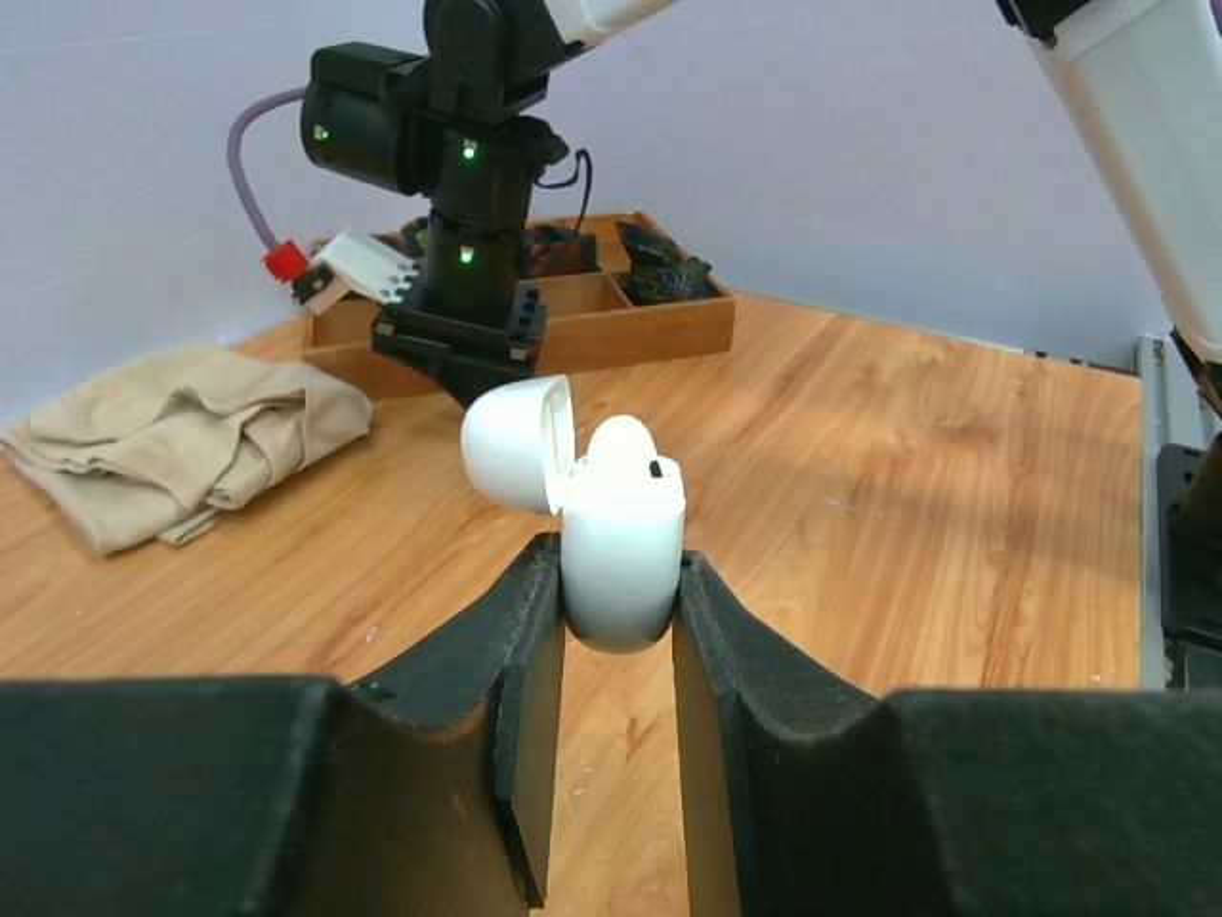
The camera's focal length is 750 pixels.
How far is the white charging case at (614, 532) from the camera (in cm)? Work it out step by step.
Real size ≈ 4.6 cm
Opposite edges: (514, 384), (671, 616)
Apparent size = √((671 − 514)² + (616 − 384)²) = 280 px
Depth = focal length × real size ÷ apparent size = 750 × 4.6 ÷ 280 = 12.3 cm
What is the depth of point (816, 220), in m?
0.784
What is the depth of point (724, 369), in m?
0.629
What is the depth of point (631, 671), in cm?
37.0
